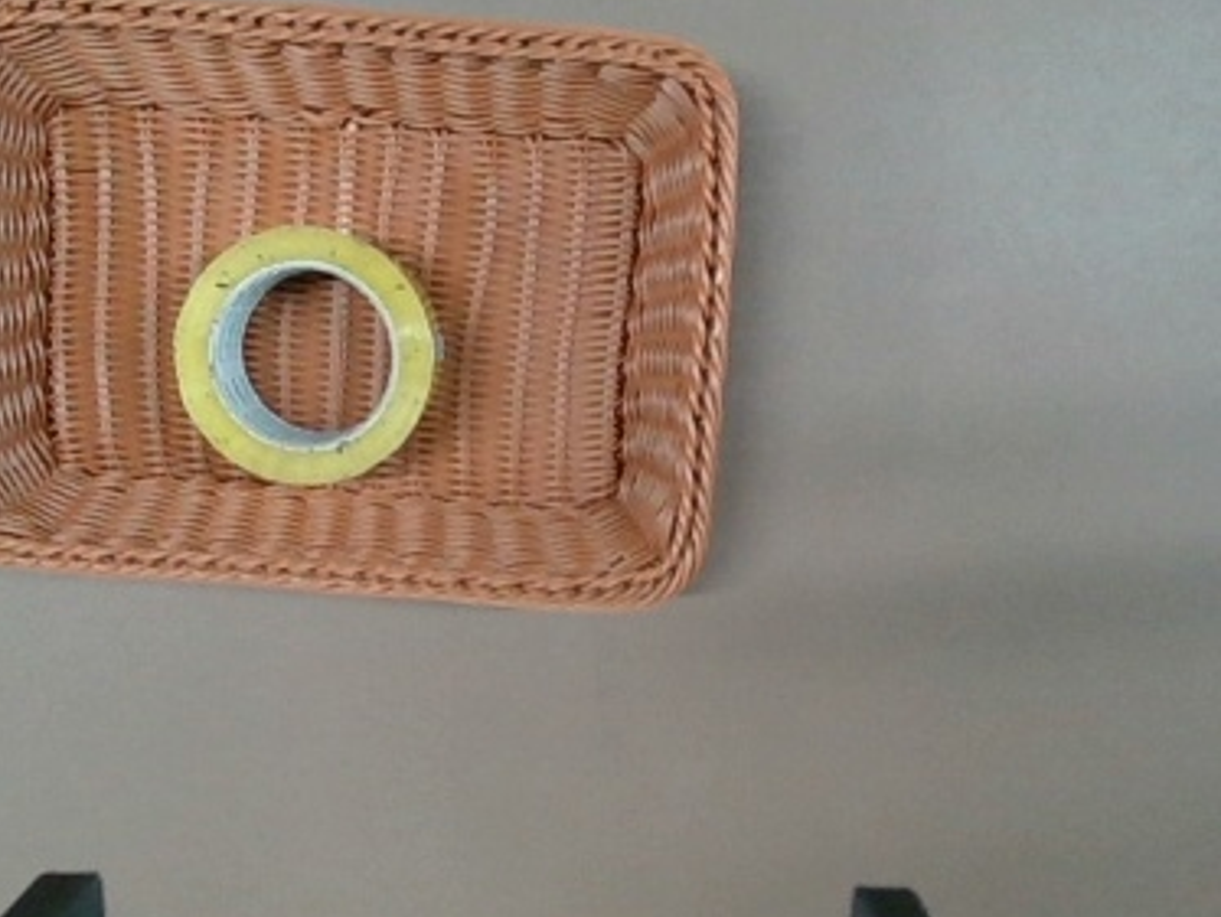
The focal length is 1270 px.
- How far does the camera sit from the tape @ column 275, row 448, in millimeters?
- 569mm.
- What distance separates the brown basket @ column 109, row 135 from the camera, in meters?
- 0.589m.
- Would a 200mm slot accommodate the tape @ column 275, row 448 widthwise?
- Yes.
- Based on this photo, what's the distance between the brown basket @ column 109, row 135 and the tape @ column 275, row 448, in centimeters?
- 17.0cm.
